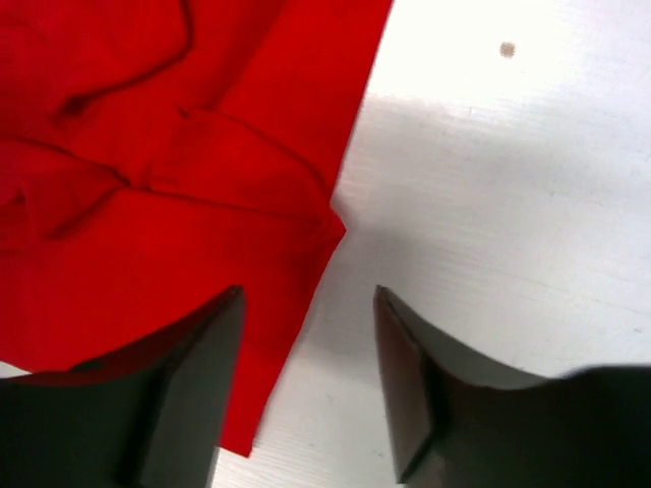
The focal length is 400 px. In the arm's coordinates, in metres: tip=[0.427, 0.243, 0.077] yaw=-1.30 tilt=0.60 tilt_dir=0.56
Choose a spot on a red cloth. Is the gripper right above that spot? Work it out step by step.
Red cloth: at (175, 131)
Spot straight below the gripper: (336, 246)
Error right in the picture ≈ -0.078 m
Error up in the picture ≈ 0.057 m
Picture right, in the arm's axes = (cos(yaw), sin(yaw)) = (cos(-1.30), sin(-1.30)) = (0.267, -0.964)
Picture up, in the arm's axes = (-sin(yaw), cos(yaw)) = (0.964, 0.267)
Move = error right · picture right + error up · picture up = -0.078 · (0.267, -0.964) + 0.057 · (0.964, 0.267) = (0.034, 0.090) m
New position = tip + move = (0.427, 0.243) + (0.034, 0.090) = (0.461, 0.333) m
Length of the move = √(0.034² + 0.090²) = 0.096 m
Lined up (within 0.02 m)? 0.096 ≥ 0.02, so no
